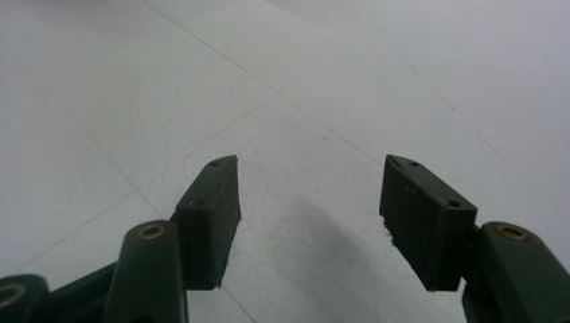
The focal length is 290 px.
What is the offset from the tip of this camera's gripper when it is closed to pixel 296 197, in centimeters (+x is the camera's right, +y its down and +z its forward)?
(-0.3, 1.0, 2.4)

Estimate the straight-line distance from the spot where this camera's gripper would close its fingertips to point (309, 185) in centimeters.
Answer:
2.9

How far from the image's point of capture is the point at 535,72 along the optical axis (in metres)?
0.209

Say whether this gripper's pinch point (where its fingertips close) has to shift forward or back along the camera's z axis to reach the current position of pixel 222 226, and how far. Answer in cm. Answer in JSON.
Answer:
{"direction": "back", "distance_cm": 3.4}

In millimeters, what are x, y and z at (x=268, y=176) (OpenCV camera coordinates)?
(-8, 8, 142)

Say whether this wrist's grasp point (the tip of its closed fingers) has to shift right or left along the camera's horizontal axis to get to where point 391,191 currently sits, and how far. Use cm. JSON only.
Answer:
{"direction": "right", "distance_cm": 2.5}

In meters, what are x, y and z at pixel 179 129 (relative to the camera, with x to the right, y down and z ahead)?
(-0.055, -0.016, 0.154)

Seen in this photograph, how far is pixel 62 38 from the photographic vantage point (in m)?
0.189

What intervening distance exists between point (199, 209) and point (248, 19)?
0.626 feet

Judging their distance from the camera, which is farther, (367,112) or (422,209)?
(367,112)

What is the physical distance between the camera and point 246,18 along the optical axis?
219 millimetres

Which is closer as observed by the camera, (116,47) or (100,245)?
(100,245)

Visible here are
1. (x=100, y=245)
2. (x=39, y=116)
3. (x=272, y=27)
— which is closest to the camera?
(x=100, y=245)

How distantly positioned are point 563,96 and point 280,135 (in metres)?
0.196

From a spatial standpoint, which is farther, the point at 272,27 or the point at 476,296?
the point at 272,27

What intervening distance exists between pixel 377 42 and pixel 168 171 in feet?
0.562

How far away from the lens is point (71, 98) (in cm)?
16.0

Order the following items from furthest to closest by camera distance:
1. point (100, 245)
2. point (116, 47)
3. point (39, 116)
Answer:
point (116, 47) > point (39, 116) > point (100, 245)

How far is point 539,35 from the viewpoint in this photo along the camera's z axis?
0.239m

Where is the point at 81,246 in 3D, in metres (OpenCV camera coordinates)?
(-0.082, 0.034, 0.116)

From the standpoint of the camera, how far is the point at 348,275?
0.389 feet

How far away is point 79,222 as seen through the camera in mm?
122

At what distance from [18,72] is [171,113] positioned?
0.096m

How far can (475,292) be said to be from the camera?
0.065 metres

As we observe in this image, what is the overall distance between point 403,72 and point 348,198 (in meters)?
0.110

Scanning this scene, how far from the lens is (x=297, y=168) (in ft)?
0.478

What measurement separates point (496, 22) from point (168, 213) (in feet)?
0.966
